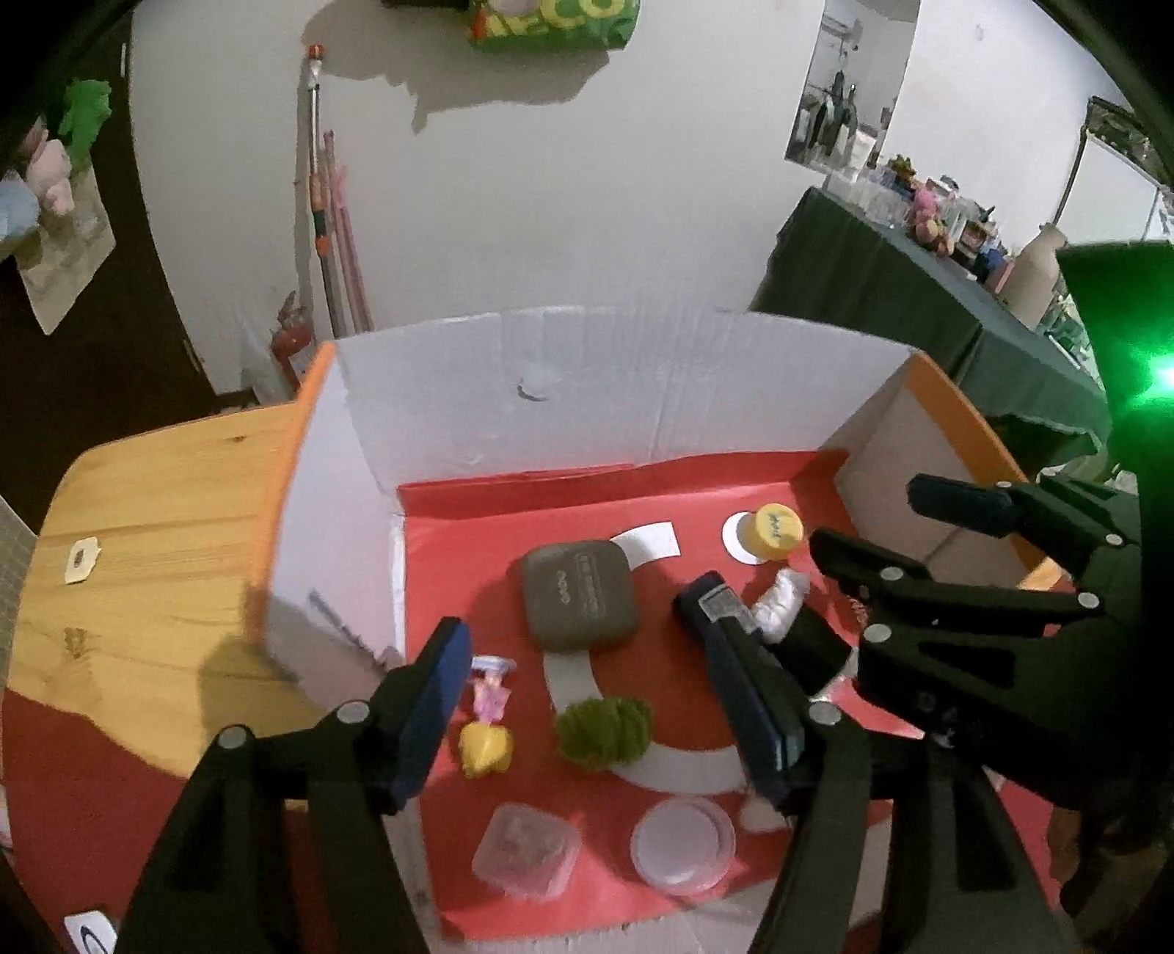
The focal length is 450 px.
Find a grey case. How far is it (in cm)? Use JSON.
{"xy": [580, 595], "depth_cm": 18.3}
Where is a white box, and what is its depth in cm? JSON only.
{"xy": [602, 382], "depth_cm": 18.0}
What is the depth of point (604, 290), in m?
1.116
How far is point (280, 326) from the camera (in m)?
1.001
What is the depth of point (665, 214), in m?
0.942
